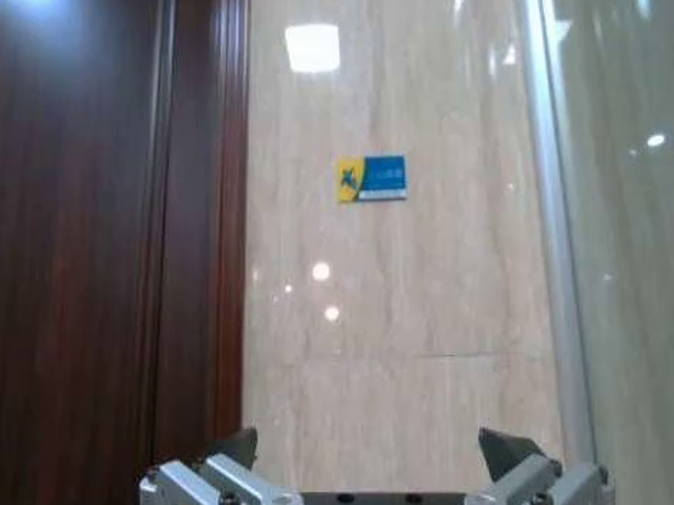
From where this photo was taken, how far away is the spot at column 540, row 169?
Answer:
0.752 metres
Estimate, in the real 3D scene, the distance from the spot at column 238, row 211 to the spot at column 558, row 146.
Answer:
0.518 metres
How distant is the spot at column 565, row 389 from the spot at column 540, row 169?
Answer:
0.266 metres
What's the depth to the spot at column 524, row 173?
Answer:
0.763 metres
